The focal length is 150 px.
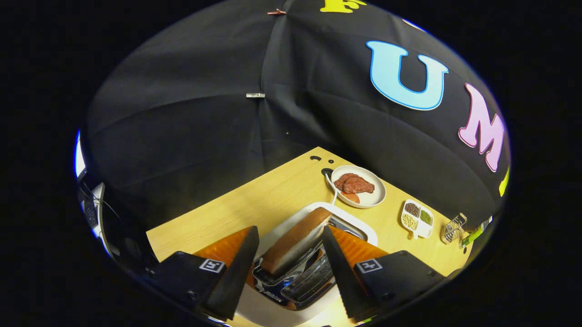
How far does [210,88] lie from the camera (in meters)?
0.452

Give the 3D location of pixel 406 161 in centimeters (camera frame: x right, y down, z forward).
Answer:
(44.3, -3.5, 47.2)

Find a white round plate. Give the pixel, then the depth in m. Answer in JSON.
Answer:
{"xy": [375, 200], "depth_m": 0.420}

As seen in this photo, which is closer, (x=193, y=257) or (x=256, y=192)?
(x=193, y=257)

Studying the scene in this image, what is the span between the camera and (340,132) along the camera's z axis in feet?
2.048

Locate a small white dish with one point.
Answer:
(418,218)

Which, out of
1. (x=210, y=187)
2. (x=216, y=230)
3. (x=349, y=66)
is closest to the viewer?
(x=216, y=230)

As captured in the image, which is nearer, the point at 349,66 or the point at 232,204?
the point at 232,204

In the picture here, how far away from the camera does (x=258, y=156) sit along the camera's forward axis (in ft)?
2.793

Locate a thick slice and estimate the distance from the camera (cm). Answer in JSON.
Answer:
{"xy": [298, 240], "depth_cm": 11.1}

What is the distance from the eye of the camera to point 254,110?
2.241 ft

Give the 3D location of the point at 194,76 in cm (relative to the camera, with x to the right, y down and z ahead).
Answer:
(-39.3, -41.8, 36.4)

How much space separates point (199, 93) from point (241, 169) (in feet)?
1.689

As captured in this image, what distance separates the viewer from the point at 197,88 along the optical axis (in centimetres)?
40.7

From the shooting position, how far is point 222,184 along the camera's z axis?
0.736 metres

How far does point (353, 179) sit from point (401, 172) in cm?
25.5

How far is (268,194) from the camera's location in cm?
42.4

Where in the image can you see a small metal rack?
[454, 228]

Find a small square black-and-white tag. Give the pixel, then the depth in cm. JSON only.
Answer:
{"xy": [212, 265], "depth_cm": 5.9}

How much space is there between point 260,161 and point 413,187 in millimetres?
828

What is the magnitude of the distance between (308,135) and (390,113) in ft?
1.381

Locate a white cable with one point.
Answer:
(333, 187)

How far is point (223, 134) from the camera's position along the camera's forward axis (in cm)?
62.1
